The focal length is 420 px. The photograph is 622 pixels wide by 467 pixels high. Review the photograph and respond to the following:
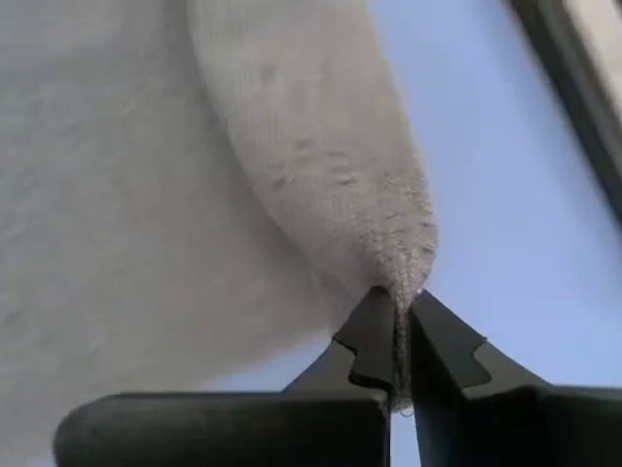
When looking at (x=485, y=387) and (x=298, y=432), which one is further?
(x=485, y=387)

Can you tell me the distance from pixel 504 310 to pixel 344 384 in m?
0.250

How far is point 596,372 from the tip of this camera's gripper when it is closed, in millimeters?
274

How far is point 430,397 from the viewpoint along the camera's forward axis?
2.81 inches

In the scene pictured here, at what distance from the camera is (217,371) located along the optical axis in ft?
0.698

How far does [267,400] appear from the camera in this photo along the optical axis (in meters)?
0.034

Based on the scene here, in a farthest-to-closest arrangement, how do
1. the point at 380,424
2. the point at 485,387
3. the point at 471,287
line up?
1. the point at 471,287
2. the point at 485,387
3. the point at 380,424

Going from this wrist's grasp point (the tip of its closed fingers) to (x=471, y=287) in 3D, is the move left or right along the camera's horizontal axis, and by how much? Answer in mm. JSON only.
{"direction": "right", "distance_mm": 86}

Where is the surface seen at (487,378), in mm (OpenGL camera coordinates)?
(26, -21, -59)

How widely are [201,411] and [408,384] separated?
6.2 centimetres

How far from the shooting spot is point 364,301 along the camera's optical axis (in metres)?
0.093

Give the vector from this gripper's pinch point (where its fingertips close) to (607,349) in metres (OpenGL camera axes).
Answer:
(0.202, -0.068, -0.185)

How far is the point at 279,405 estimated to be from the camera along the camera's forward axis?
0.034 meters

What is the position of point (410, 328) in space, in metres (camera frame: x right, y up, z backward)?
(0.020, -0.019, -0.084)

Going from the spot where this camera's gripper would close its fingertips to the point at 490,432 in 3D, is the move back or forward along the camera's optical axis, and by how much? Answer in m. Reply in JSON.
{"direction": "back", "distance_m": 0.060}

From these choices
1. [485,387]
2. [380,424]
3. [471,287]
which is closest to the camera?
[380,424]

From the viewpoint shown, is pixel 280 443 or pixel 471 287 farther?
pixel 471 287

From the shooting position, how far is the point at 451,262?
26.6 centimetres

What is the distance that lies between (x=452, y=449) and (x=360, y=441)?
0.036 metres

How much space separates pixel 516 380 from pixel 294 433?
0.130 ft

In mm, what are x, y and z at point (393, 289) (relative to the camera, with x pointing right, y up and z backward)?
(20, -14, -99)

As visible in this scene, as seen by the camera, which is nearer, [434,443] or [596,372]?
[434,443]

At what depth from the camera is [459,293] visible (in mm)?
264

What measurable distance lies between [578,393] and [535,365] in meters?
0.285

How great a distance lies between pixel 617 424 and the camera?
32mm

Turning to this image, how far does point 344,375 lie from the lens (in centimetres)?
6.1

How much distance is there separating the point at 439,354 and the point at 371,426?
1.48 inches
